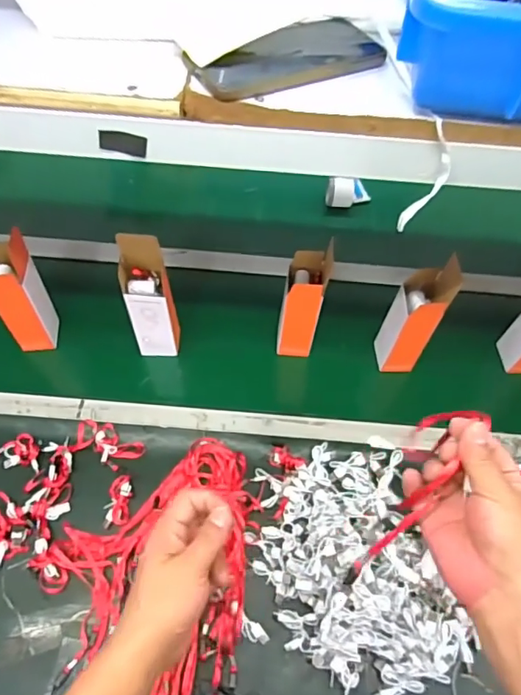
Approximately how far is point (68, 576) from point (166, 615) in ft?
1.251

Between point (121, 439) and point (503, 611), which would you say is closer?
point (503, 611)

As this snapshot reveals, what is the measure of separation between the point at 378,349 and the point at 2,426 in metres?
0.654

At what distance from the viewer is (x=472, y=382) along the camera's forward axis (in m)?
0.937

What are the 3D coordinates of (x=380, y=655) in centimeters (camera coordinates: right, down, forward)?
(15.6, 39.8, 65.3)

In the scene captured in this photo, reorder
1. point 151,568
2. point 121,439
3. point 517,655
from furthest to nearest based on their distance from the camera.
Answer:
point 121,439 → point 151,568 → point 517,655

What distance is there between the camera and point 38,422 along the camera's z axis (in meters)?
0.830

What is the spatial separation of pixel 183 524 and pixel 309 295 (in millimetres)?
422

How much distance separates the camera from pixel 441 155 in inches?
15.93

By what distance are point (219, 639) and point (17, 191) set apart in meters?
1.481

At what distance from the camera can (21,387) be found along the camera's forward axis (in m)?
1.930

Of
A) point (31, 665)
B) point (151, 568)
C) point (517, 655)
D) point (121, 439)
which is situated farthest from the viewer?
point (121, 439)

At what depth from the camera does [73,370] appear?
0.970 metres

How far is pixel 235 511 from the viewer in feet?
2.384

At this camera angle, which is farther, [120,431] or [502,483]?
[120,431]

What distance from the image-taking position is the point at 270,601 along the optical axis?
2.266 feet

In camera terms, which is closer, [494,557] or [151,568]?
[494,557]

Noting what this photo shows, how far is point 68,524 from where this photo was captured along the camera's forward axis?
72.5 centimetres

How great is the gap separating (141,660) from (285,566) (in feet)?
1.182

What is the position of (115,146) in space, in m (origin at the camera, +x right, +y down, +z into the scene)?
(-0.119, -0.166, 0.417)

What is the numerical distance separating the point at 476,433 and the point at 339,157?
252 mm

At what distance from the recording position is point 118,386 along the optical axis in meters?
1.030

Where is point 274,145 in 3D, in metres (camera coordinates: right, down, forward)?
(0.012, -0.174, 0.434)
